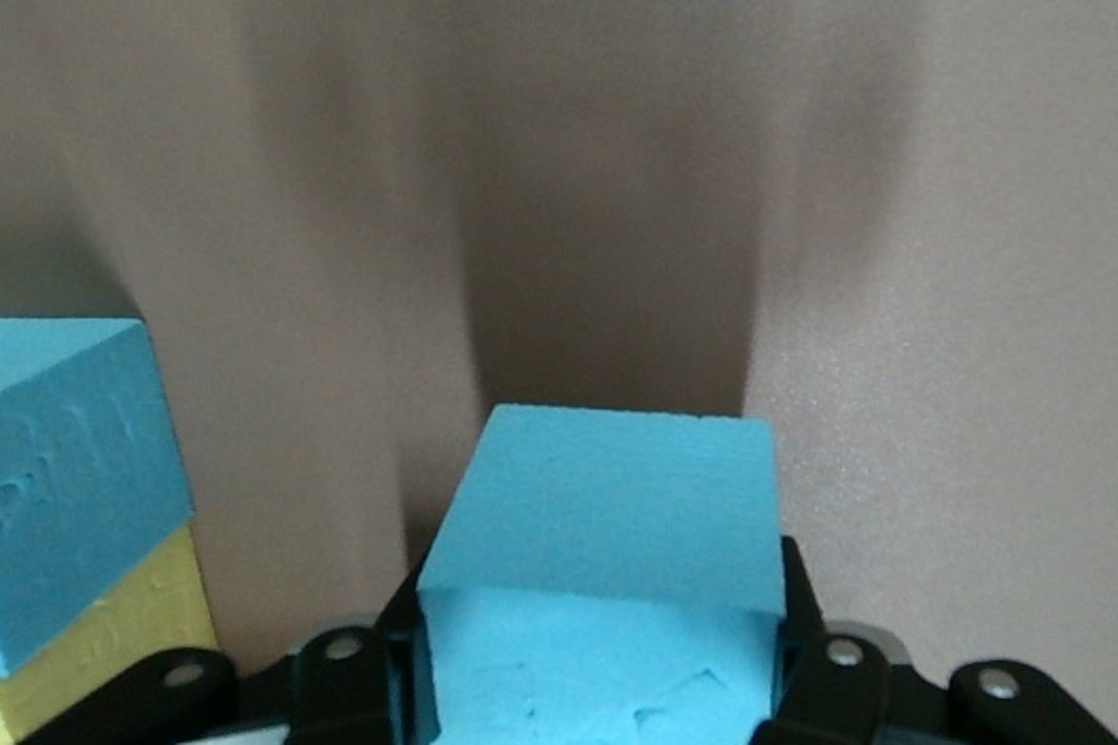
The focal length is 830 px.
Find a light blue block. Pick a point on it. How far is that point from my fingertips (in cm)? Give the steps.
Where the fingertips would meet: at (614, 602), depth: about 16.4 cm
Light blue block: at (81, 472), depth: about 19.1 cm
Forward = object depth - fingertip depth = 19.1 - 16.4 = 2.7 cm
Right of the fingertips: about -12.7 cm
Down from the fingertips: about -2.0 cm
Distance = sqrt(forward^2 + right^2 + down^2) = sqrt(2.7^2 + (-12.7)^2 + (-2.0)^2) = 13.1 cm
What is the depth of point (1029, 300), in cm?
18.6
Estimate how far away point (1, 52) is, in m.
0.19
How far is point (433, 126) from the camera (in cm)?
18.6
